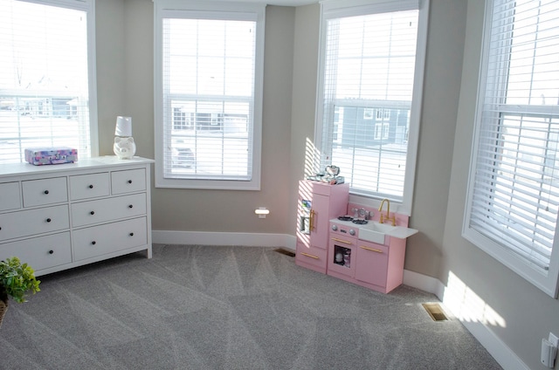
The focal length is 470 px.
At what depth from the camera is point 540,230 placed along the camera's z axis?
258cm

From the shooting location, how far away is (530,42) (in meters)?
2.76

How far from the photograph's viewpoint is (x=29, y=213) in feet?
12.0

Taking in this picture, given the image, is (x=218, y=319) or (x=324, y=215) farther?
(x=324, y=215)

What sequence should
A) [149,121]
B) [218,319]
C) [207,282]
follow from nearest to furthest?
[218,319] < [207,282] < [149,121]

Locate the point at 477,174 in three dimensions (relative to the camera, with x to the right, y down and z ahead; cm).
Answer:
(139, -7, 329)

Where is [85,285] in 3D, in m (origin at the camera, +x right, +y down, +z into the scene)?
(-1.60, 0.83, 3.83)

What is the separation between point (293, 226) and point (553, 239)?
2830 mm

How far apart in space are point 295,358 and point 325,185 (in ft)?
5.68

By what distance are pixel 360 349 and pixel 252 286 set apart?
1.21 m

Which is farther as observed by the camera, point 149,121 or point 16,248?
point 149,121

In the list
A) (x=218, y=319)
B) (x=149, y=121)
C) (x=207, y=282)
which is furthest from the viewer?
(x=149, y=121)

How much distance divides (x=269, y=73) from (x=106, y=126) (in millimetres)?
1712

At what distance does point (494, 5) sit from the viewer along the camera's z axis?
313 centimetres

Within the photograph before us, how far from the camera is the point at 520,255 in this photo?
274 cm

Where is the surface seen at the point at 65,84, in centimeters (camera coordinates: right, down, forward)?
(-198, -93, 432)

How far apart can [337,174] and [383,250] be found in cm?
86

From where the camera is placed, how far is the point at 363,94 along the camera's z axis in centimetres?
420

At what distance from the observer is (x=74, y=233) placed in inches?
156

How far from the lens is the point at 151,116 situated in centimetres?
479

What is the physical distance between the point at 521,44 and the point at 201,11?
296 centimetres

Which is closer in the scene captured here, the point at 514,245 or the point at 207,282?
the point at 514,245

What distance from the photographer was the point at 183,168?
16.0 ft
